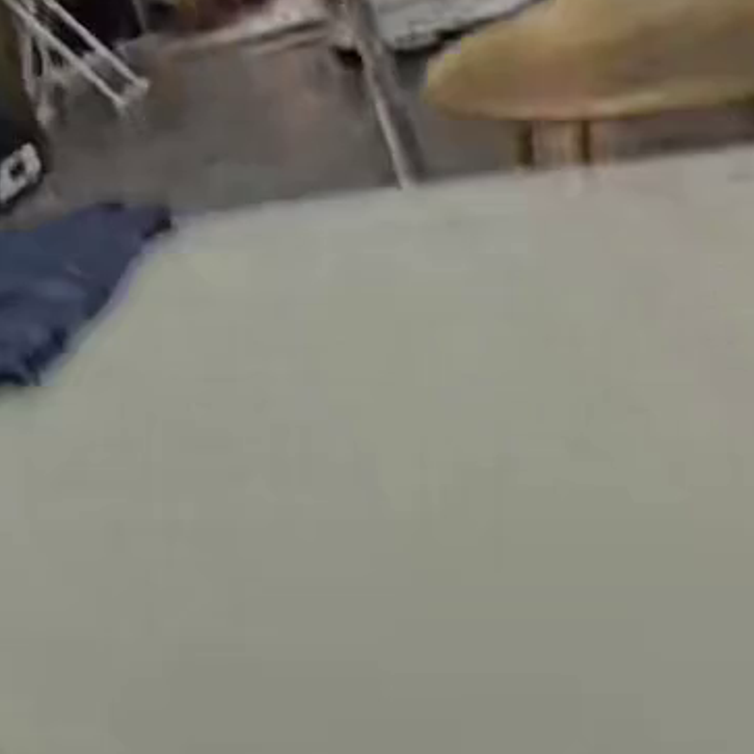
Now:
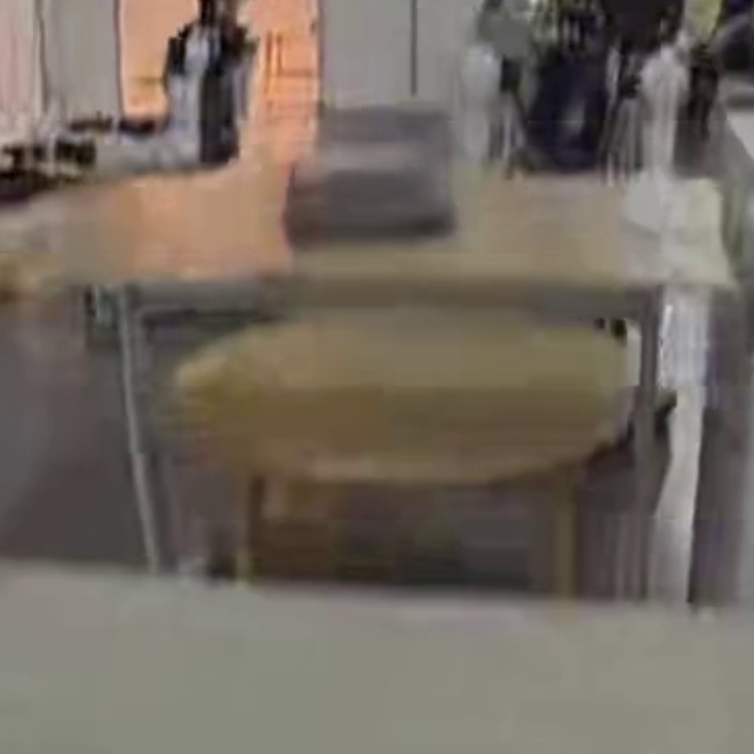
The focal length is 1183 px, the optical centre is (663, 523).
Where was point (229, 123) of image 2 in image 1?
out of view
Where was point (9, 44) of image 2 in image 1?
out of view
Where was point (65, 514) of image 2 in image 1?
hidden
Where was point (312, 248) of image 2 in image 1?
out of view
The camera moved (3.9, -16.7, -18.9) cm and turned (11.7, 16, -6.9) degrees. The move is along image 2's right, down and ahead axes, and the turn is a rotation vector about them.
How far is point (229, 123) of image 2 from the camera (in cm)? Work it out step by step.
Match in image 1: out of view, so can't triangulate
Estimated depth ≈ 317.6 cm
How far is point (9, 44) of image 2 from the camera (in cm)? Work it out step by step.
Match in image 1: out of view, so can't triangulate
Estimated depth ≈ 493.0 cm
